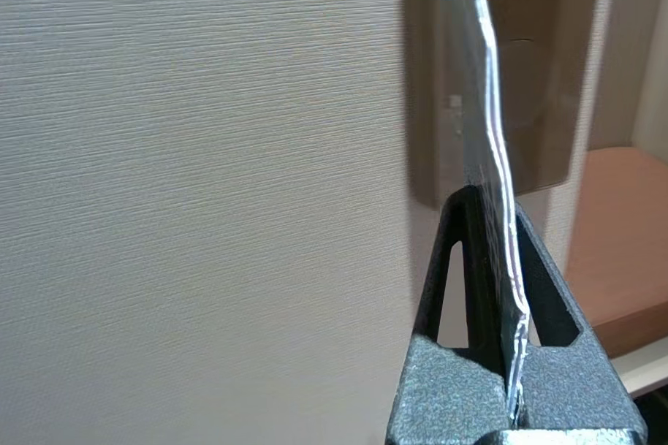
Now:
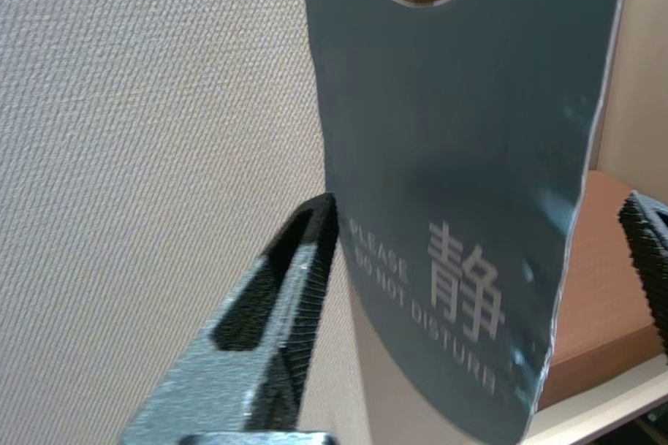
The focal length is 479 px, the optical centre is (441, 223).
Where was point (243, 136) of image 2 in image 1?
[324, 64]
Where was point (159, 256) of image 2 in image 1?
[244, 173]
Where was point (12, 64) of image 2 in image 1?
out of view
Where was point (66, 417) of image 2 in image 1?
[158, 318]
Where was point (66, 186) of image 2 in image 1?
[172, 101]
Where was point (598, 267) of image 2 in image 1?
[629, 240]
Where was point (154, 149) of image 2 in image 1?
[247, 71]
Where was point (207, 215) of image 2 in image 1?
[287, 138]
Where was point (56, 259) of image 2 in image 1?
[159, 169]
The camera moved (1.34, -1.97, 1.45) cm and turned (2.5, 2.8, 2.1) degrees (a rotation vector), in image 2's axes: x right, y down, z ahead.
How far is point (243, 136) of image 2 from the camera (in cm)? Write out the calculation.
In image 1: (324, 64)
Lens distortion: small
Without the rotation = (324, 64) rotated by (-2.5, -2.8, -2.1) degrees = (295, 90)
Disparity in x = 295 − 243 = 52 px
Pixels from centre = 295 − 441 = -146 px
Depth = (focal length × move right − pixels from centre × move ahead) ÷ disparity = (479 × 1.34 − (-146) × 1.45) ÷ 52 = (641.86 − (-211.7)) ÷ 52 = 853.56 ÷ 52 = 16.4 cm
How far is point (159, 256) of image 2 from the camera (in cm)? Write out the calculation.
In image 1: (244, 173)
Lens distortion: small
Without the rotation = (244, 173) rotated by (-2.5, -2.8, -2.1) degrees = (215, 201)
Disparity in x = 215 − 159 = 56 px
Pixels from centre = 215 − 441 = -226 px
Depth = (focal length × move right − pixels from centre × move ahead) ÷ disparity = (479 × 1.34 − (-226) × 1.45) ÷ 56 = (641.86 − (-327.7)) ÷ 56 = 969.56 ÷ 56 = 17.3 cm
